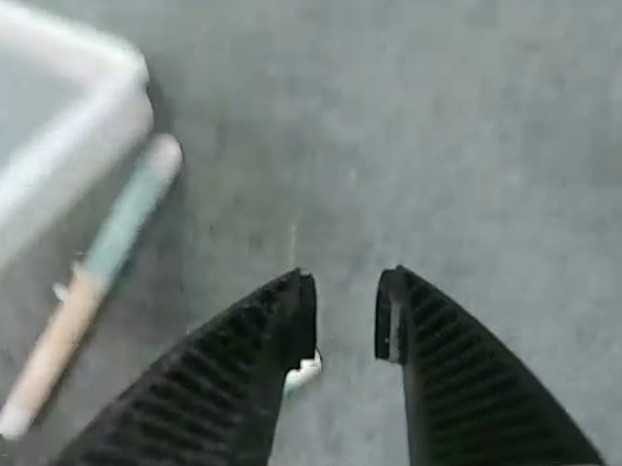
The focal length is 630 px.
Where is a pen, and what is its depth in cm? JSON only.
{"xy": [92, 280], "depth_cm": 25.9}
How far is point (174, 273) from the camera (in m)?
0.266
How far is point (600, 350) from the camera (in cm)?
27.0
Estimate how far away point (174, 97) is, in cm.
26.1
